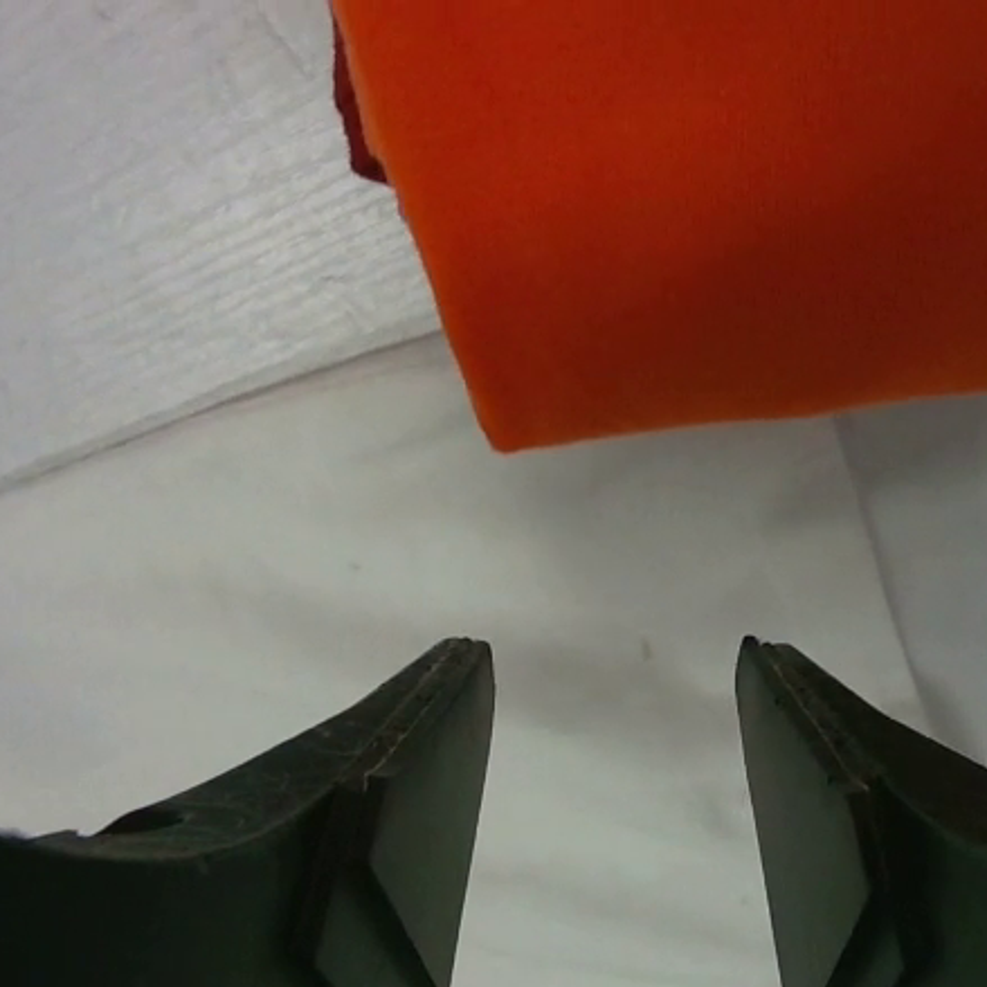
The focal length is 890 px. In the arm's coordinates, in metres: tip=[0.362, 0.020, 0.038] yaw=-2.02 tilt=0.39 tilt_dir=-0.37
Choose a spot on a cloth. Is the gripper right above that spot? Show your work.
Cloth: pixel (698, 212)
Where the gripper would land: (606, 555)
Gap right in the picture ≈ 0.011 m
Gap up in the picture ≈ 0.073 m
Picture right, in the arm's axes = (cos(yaw), sin(yaw)) = (cos(-2.02), sin(-2.02)) = (-0.434, -0.901)
Picture up, in the arm's axes = (-sin(yaw), cos(yaw)) = (0.901, -0.434)
Move = gap right * picture right + gap up * picture up = 0.011 * (-0.434, -0.901) + 0.073 * (0.901, -0.434) = (0.061, -0.042) m
Goal = tip + move = (0.362, 0.020) + (0.061, -0.042) = (0.423, -0.022) m
Length of the move = sqrt(0.061^2 + (-0.042)^2) = 0.074 m
Lined up (within 0.02 m)? 0.074 >= 0.02, so no
